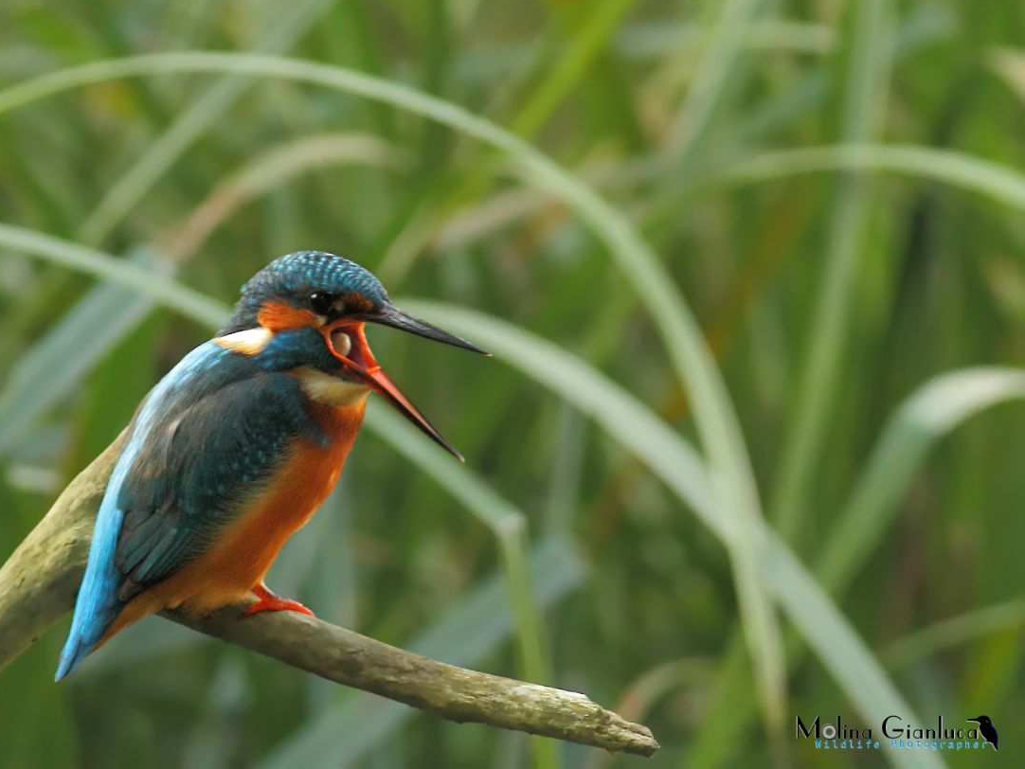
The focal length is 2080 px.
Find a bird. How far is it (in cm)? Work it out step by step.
Position in the image: (242, 451)
Opposite edges: (60, 679), (373, 276)
Apparent span = sqrt((373 - 60)^2 + (679 - 276)^2) = 510 px
True span: about 13.0 cm
Distance = focal length * true span / apparent span = 2080 * 13.0 / 510 = 53.0 cm
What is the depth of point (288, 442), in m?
0.536
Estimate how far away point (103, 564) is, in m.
0.516
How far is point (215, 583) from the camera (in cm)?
56.2
